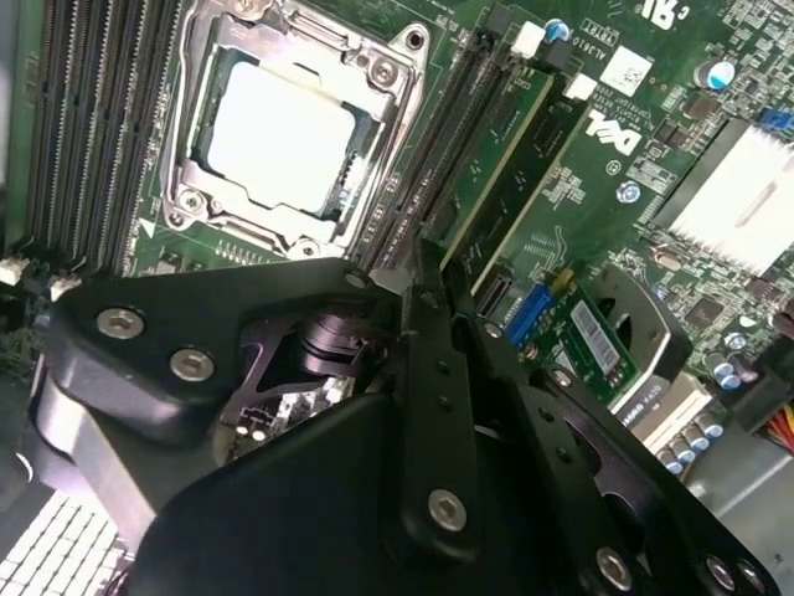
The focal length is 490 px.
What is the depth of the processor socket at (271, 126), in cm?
16.7
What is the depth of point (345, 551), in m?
0.061
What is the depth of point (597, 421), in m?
0.111
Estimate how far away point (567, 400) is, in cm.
11.5
